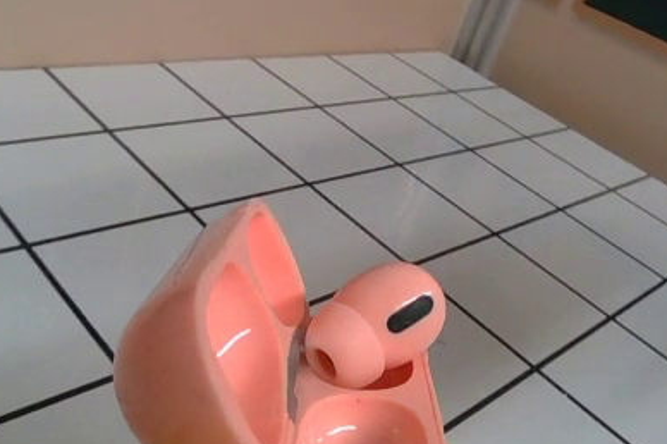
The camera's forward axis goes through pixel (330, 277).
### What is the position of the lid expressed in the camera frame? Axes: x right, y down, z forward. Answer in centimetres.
[-1.2, 0.7, 6.2]

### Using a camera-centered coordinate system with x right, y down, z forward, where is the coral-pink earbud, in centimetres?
[0.8, 0.6, 9.5]

